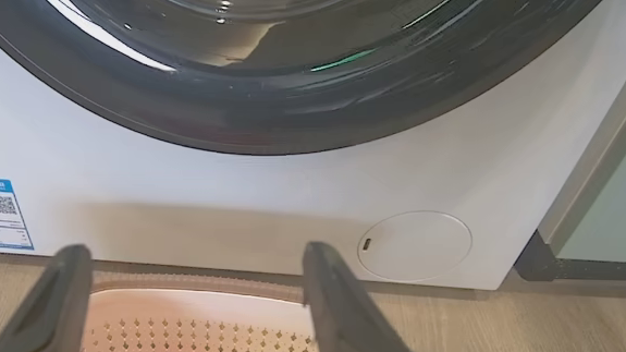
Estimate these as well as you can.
- Is the spot at column 444, row 128 out past 0.7 metres from the camera?
(A) No
(B) Yes
- A
- Quick check: how far is the spot at column 553, row 228 from the spot at column 444, row 128?
(A) 0.20 metres
(B) 0.13 metres
- A
- Which object lies further away from the lens, the spot at column 361, row 238 or the spot at column 152, row 24?
(A) the spot at column 361, row 238
(B) the spot at column 152, row 24
- A
- distance camera the spot at column 553, row 228
(A) 0.32 metres
(B) 0.60 metres
- B
- Judging from the image, how far is the spot at column 152, row 24 from the spot at column 445, row 350?
(A) 0.45 metres
(B) 1.47 metres
(C) 0.25 metres
(D) 0.81 metres
- A
